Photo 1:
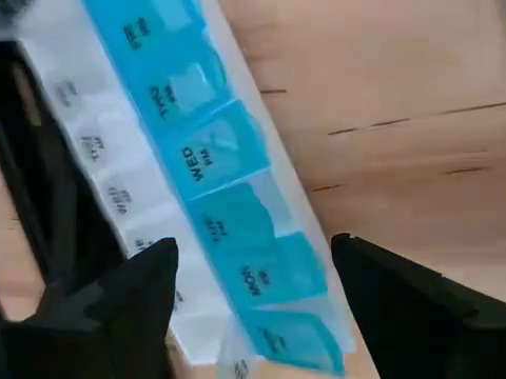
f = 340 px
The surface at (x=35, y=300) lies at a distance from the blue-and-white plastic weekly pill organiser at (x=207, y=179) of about 24.4 centimeters.
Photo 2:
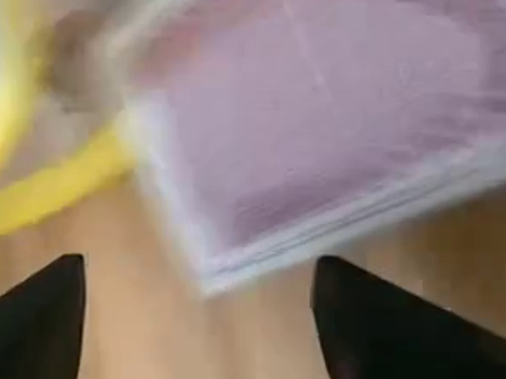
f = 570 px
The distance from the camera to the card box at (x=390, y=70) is 11.2 centimeters.
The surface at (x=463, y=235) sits 10.9 centimeters from the camera.
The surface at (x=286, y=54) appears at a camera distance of 12.3 centimeters.
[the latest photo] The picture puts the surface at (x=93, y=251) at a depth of 17.4 centimeters.
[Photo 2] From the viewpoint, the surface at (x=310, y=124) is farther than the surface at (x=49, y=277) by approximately 3.5 centimeters.
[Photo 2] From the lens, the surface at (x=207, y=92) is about 13.6 centimeters away.
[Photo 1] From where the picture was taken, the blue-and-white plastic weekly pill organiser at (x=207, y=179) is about 15.0 centimeters away.
